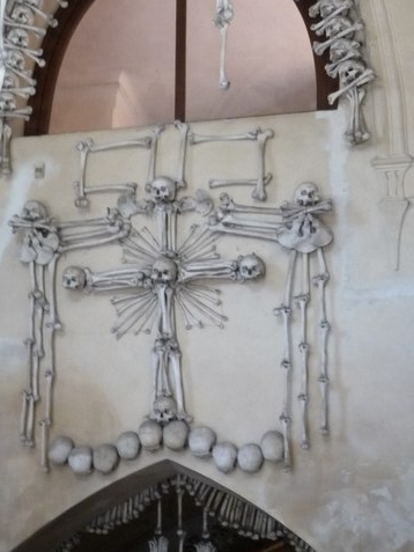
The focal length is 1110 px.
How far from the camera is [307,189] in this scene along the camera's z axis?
13.9 feet

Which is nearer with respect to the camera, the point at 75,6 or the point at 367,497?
the point at 367,497

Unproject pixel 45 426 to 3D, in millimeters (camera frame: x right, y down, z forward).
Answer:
(-627, 583, 4272)

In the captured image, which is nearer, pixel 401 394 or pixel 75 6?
pixel 401 394

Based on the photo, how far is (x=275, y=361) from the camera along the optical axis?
416 cm

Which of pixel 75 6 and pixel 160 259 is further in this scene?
pixel 75 6

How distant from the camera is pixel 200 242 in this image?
4.35 meters

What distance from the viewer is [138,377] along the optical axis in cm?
427

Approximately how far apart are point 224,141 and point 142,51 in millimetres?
801

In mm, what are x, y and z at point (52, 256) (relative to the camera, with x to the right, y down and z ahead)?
(-617, -77, 4454)

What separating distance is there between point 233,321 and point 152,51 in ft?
4.63

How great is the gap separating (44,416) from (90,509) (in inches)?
16.4

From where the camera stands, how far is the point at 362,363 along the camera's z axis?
409 cm

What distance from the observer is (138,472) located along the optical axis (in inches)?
163

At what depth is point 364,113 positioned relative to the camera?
4.36 meters

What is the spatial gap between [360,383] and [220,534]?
2526 mm

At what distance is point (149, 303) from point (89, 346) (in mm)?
293

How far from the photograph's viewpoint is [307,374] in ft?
13.4

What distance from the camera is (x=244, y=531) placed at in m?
4.24

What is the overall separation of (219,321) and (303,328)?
0.33 metres

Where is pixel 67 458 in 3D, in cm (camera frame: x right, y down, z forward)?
(-53, 70, 419)
